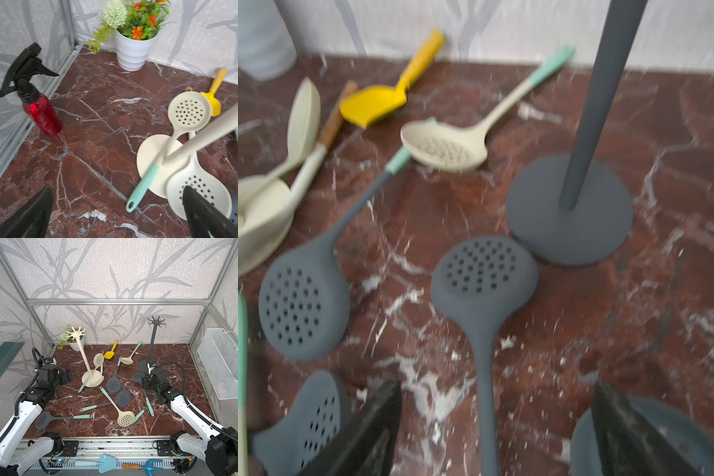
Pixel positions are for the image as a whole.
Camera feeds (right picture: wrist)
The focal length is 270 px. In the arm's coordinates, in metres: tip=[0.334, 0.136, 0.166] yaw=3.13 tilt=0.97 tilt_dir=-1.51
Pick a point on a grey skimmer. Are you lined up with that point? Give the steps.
Grey skimmer: pixel (484, 271)
Spot straight below the gripper: (514, 396)
Offset right in the picture ≈ -0.022 m
Offset up in the picture ≈ 0.091 m
Picture right, in the arm's axes = (cos(yaw), sin(yaw)) = (cos(3.13), sin(3.13)) = (-1.000, 0.012)
Picture up, in the arm's axes = (-sin(yaw), cos(yaw)) = (-0.012, -1.000)
Move = offset right × picture right + offset up × picture up = -0.022 × (-1.000, 0.012) + 0.091 × (-0.012, -1.000) = (0.021, -0.091) m
Target = tip + move = (0.334, 0.136) + (0.021, -0.091) = (0.355, 0.045) m
Distance to move = √(0.021² + (-0.091)²) = 0.093 m
Lined up (within 0.02 m)? 0.093 ≥ 0.02, so no
